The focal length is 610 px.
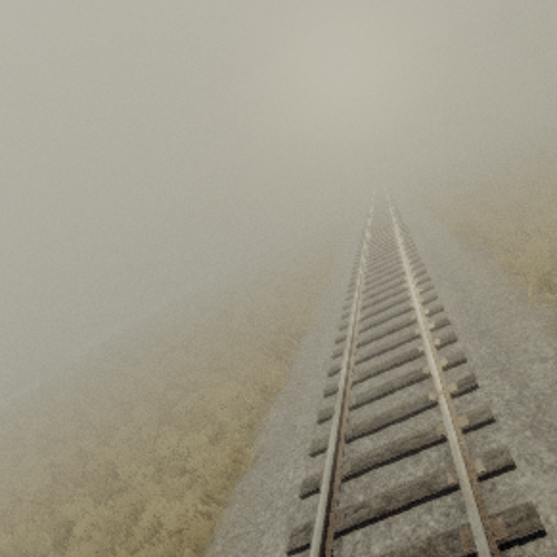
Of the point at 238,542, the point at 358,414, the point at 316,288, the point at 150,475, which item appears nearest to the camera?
the point at 238,542

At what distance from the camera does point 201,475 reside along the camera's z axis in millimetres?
11474

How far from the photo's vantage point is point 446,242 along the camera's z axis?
20877 mm

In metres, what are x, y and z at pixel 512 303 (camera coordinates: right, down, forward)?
(4.32, 0.37, 11.62)

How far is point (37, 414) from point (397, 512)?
25273mm

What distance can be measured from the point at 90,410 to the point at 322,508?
62.7ft

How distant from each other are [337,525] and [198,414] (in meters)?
8.22

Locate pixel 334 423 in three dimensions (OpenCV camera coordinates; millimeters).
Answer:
(770, 1956, 9021)

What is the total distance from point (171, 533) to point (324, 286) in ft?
49.6

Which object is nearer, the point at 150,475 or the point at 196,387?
the point at 150,475

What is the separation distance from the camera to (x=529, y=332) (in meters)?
9.82

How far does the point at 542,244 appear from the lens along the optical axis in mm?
14375

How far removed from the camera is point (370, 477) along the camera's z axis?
24.9 feet

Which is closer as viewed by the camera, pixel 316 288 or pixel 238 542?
pixel 238 542

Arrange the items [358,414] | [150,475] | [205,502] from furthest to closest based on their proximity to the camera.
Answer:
[150,475], [205,502], [358,414]

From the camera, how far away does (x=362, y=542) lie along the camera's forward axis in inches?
253

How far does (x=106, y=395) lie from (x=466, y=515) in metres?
19.8

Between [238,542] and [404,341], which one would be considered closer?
[238,542]

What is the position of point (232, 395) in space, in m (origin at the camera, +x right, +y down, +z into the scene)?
(-1.11, 2.64, 15.15)

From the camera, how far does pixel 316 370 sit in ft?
43.5

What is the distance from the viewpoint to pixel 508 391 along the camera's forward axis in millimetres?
7994

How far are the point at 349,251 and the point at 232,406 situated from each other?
18173 millimetres
